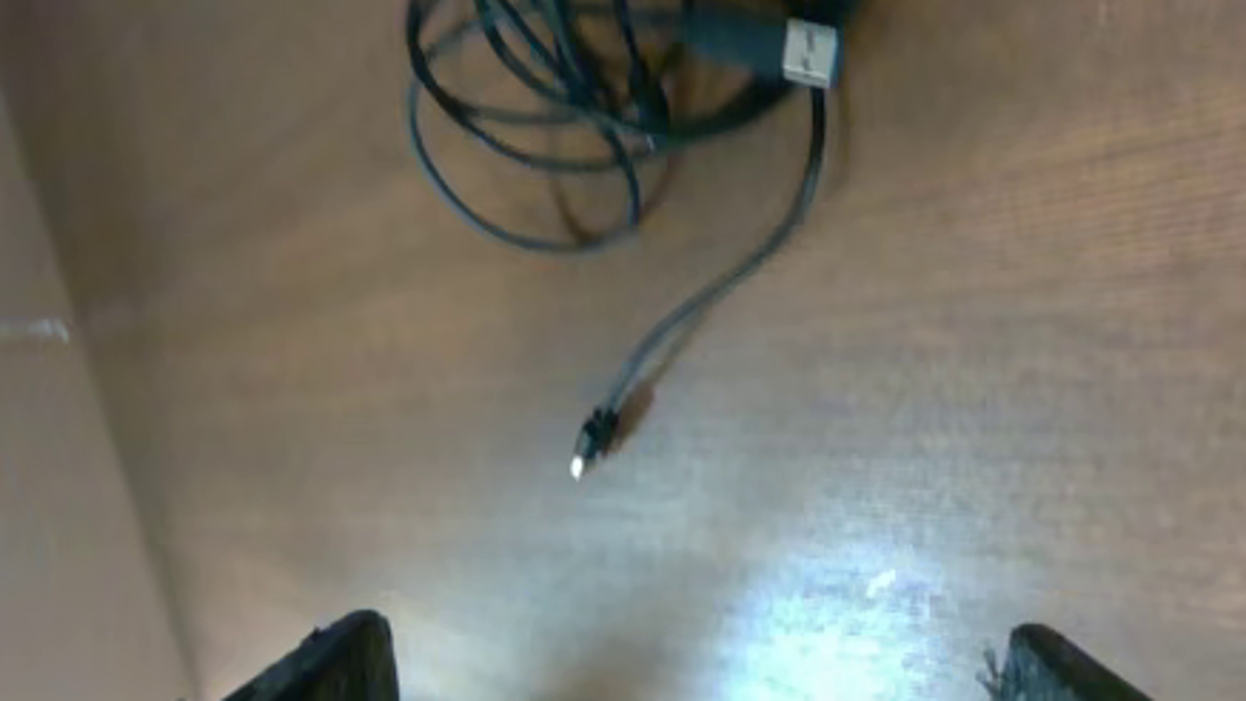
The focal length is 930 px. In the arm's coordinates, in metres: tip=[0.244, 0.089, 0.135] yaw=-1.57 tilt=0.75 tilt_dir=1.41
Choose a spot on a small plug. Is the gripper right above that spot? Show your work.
Small plug: pixel (603, 426)
Going straight down, the gripper lands at: (1171, 330)
Error right in the image ≈ -0.179 m
Error up in the image ≈ -0.075 m
Image right, in the arm's axes = (cos(yaw), sin(yaw)) = (cos(-1.57), sin(-1.57)) = (0.001, -1.000)
Image up, in the arm's axes = (-sin(yaw), cos(yaw)) = (1.000, 0.001)
Move = error right × image right + error up × image up = -0.179 × (0.001, -1.000) + (-0.075) × (1.000, 0.001) = (-0.075, 0.179) m
New position = tip + move = (0.244, 0.089) + (-0.075, 0.179) = (0.169, 0.268) m
Length of the move = √((-0.075)² + 0.179²) = 0.194 m
Lined up (within 0.02 m)? 0.194 ≥ 0.02, so no
